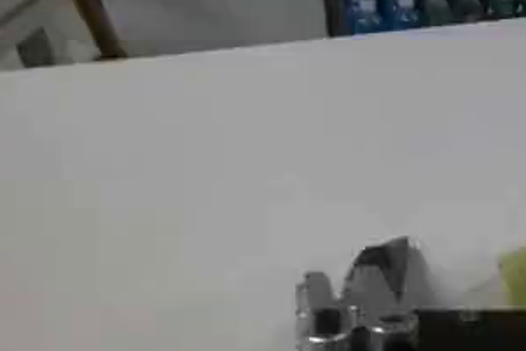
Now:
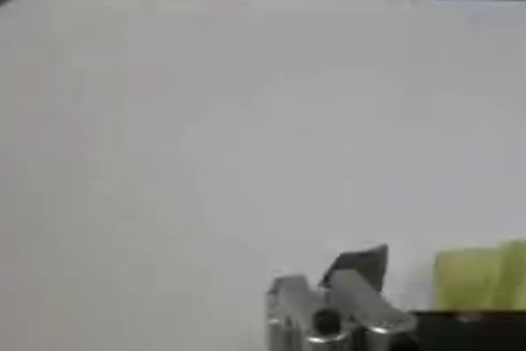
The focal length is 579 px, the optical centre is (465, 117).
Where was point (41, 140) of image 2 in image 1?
out of view
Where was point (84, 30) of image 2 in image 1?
out of view
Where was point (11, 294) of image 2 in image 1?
out of view
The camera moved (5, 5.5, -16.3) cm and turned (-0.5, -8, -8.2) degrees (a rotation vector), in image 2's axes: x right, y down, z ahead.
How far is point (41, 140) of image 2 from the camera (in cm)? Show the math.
Same point in image 1: out of view, so can't triangulate
Depth by eye ≈ 35.4 cm
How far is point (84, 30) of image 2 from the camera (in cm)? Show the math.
Same point in image 1: out of view, so can't triangulate
Depth by eye ≈ 50.1 cm
